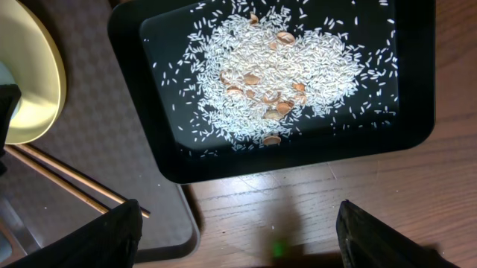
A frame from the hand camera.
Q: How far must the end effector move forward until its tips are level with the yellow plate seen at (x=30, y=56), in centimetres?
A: About 21.6 cm, forward only.
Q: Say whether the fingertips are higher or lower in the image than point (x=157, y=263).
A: In the image, the fingertips appear higher than point (x=157, y=263).
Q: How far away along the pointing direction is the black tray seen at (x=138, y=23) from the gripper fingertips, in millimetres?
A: Roughly 199 mm.
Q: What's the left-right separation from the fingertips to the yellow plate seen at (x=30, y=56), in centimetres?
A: 24.0 cm to the left to line up with the yellow plate seen at (x=30, y=56).
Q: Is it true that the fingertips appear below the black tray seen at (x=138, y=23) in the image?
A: Yes.
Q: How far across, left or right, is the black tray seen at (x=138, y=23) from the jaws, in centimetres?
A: 10.2 cm to the left.
